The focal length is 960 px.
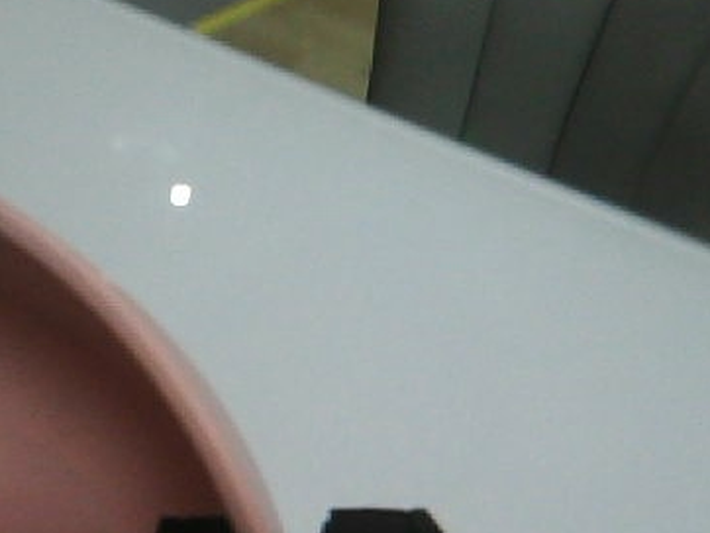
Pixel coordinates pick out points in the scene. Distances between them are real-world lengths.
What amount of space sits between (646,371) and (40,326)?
47.6 centimetres

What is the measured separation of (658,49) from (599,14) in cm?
7.9

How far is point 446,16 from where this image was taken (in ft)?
3.569

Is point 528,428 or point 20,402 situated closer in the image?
point 20,402

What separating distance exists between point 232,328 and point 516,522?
0.185 meters

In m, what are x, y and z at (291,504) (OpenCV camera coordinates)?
(-0.029, 0.110, 0.440)

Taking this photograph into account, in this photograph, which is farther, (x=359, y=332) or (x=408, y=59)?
(x=408, y=59)

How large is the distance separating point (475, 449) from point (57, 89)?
426 mm

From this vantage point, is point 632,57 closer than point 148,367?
No

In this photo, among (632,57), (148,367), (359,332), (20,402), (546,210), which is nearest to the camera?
(148,367)

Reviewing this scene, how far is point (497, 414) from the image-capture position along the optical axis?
0.510m

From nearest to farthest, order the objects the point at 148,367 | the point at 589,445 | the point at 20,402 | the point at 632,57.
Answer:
the point at 148,367
the point at 20,402
the point at 589,445
the point at 632,57

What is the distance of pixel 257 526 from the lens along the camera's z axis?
0.097m

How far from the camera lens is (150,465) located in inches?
5.30

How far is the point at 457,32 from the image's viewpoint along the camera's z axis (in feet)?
3.617

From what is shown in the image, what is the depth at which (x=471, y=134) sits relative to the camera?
1171mm

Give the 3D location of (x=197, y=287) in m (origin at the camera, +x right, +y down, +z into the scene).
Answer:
(-0.092, 0.012, 0.558)

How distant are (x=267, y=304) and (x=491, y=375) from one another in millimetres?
132

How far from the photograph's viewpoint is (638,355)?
568 millimetres

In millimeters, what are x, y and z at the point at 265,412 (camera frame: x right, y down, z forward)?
(-45, 74, 485)

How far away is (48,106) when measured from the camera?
69.3cm

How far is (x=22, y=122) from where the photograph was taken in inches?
26.47

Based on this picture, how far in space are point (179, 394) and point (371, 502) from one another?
0.360 metres
